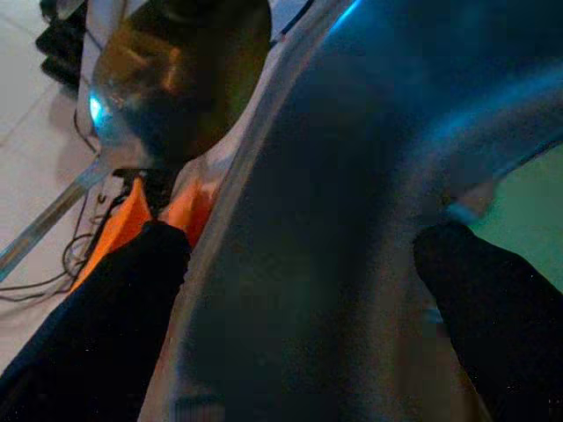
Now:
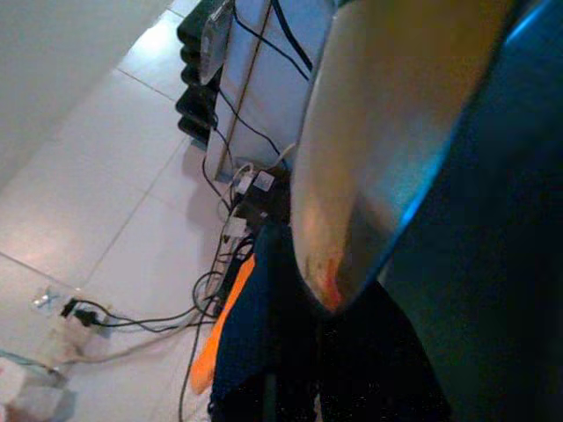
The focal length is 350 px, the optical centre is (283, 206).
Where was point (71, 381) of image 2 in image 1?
out of view
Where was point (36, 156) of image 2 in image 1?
out of view
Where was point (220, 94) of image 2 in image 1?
[87, 34]
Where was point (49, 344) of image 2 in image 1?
out of view
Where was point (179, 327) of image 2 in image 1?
[46, 295]
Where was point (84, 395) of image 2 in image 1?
out of view
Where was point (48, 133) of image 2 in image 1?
out of view
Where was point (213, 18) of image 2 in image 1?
out of view
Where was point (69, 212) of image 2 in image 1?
out of view
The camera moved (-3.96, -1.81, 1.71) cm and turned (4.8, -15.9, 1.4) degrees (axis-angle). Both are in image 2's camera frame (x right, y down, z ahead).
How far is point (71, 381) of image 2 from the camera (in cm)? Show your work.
In image 1: out of view, so can't triangulate
Depth by eye ≈ 72.5 cm
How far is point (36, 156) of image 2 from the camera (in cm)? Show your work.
In image 1: out of view, so can't triangulate
Depth by eye ≈ 84.9 cm
